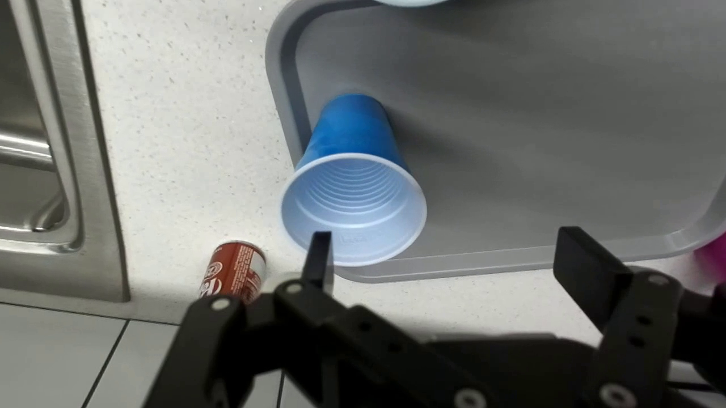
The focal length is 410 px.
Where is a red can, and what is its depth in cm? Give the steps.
Position in the image: (235, 275)
Edges: (207, 267), (266, 276)
Size in the image = √((266 − 207)² + (276 − 267)²) = 60 px
True size ≈ 5.9 cm
Depth = focal length × true size / size in the image = 410 × 5.9 / 60 = 40.3 cm
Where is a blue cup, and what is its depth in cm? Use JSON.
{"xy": [354, 194], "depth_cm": 31.8}
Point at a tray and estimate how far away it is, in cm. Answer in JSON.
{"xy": [551, 97], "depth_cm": 33.4}
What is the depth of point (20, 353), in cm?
46.9
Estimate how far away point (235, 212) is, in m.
0.41
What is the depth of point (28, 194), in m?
0.47
